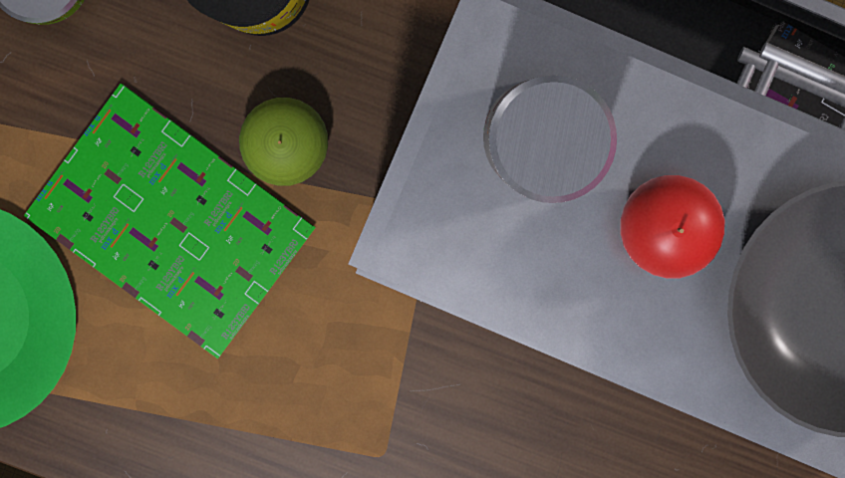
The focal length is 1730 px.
[INFO] depth to the can at x=550, y=138: 3.3 feet
[INFO] distance camera to the book at x=169, y=221: 5.0 feet
[INFO] Euclidean the can at x=550, y=138–the book at x=169, y=221: 2.0 feet
[INFO] est. distance the surface at x=827, y=110 to the surface at x=703, y=168: 0.8 feet
[INFO] camera range gap the surface at x=827, y=110 over the surface at x=593, y=57: 0.7 feet
[INFO] est. distance the surface at x=21, y=12 to the surface at x=153, y=204: 0.7 feet
[INFO] measured depth of the surface at x=21, y=12: 4.9 feet
